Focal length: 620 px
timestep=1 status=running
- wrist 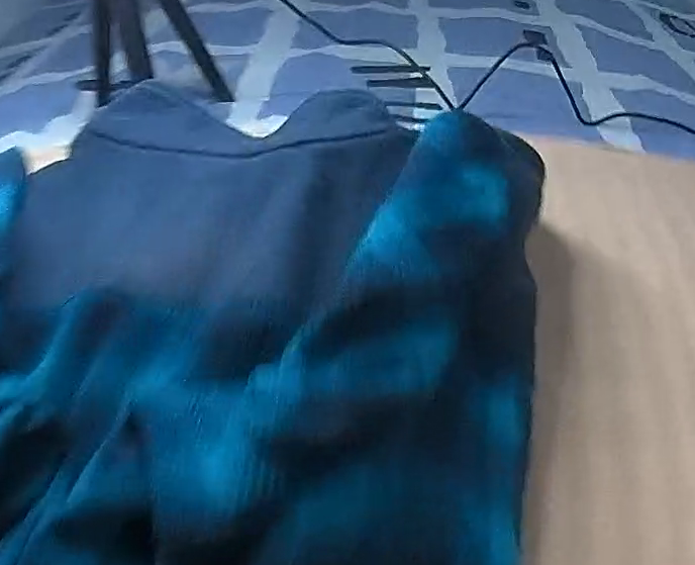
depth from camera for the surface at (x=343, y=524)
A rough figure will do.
In camera coordinates, the surface at (x=343, y=524) has a depth of 18cm.
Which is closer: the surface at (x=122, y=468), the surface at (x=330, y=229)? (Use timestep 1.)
The surface at (x=122, y=468) and the surface at (x=330, y=229) differ in depth, and the closer of them is the surface at (x=122, y=468).
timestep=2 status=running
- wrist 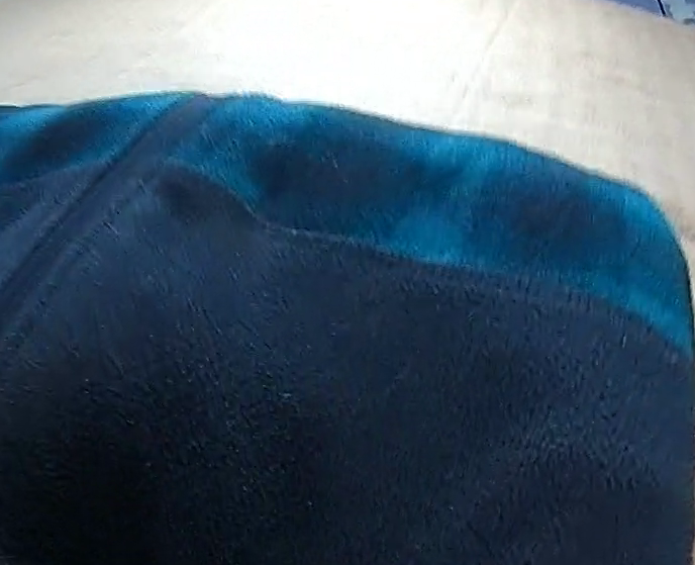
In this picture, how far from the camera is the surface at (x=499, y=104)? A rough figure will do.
The surface at (x=499, y=104) is at a depth of 37cm.
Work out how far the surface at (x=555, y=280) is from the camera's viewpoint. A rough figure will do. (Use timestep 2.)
Seen from the camera, the surface at (x=555, y=280) lies at a depth of 14cm.
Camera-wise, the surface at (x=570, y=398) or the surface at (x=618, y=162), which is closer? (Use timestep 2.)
Between the surface at (x=570, y=398) and the surface at (x=618, y=162), the one more in the foreground is the surface at (x=570, y=398).
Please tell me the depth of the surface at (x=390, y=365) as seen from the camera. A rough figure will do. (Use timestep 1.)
The distance between the lens and the surface at (x=390, y=365) is 22cm.
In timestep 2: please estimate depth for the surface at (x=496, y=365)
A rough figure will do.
The surface at (x=496, y=365) has a depth from the camera of 13cm.
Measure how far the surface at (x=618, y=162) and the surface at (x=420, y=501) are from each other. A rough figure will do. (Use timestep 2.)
The direct distance between the surface at (x=618, y=162) and the surface at (x=420, y=501) works out to 29cm.
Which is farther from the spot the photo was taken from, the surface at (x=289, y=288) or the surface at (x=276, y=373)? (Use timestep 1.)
From the camera's viewpoint, the farther of the surface at (x=289, y=288) and the surface at (x=276, y=373) is the surface at (x=289, y=288).
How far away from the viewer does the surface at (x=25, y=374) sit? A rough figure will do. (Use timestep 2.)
From where the picture was taken, the surface at (x=25, y=374) is about 12cm away.
